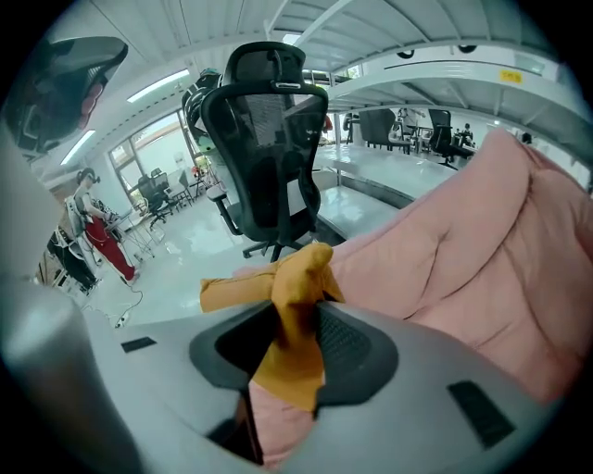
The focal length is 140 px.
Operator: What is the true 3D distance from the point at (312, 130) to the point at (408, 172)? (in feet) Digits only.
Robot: 1.5
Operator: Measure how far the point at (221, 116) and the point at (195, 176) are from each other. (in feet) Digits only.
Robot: 14.4
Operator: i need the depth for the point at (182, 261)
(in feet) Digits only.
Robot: 4.5
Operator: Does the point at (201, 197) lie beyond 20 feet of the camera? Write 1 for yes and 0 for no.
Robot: 0
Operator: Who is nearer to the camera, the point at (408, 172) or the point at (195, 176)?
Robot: point at (408, 172)
